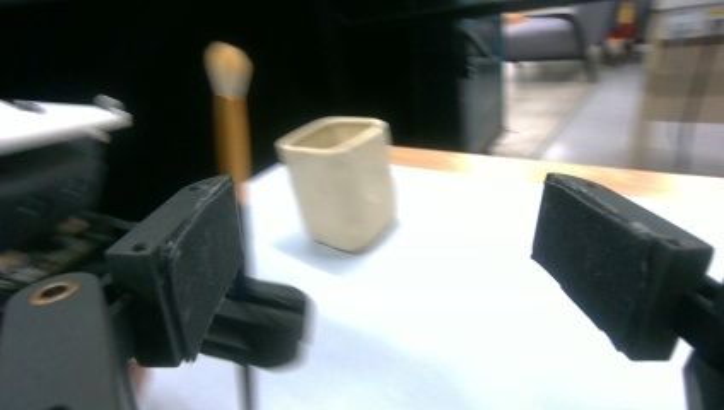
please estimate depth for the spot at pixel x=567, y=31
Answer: Depth: 283 centimeters.
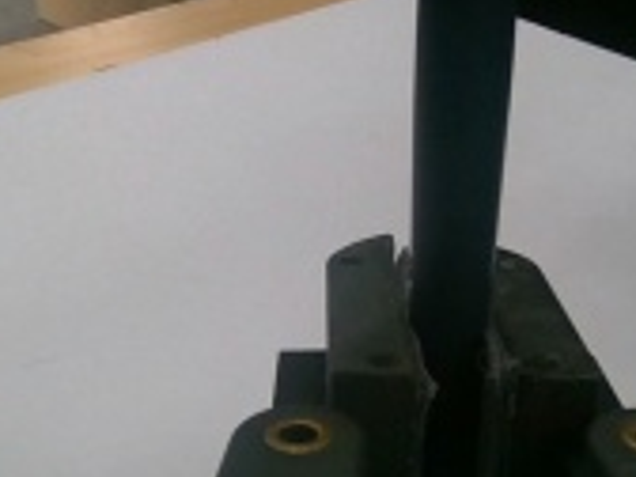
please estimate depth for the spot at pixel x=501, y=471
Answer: Depth: 8 centimeters.
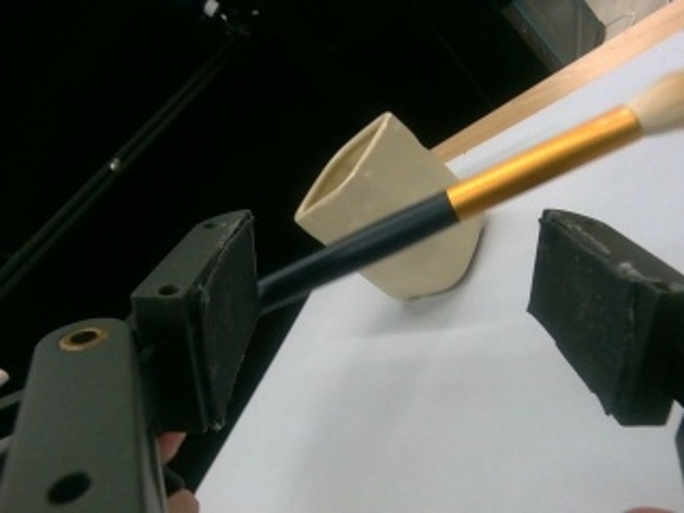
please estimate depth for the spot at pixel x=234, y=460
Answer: Depth: 43 centimeters.
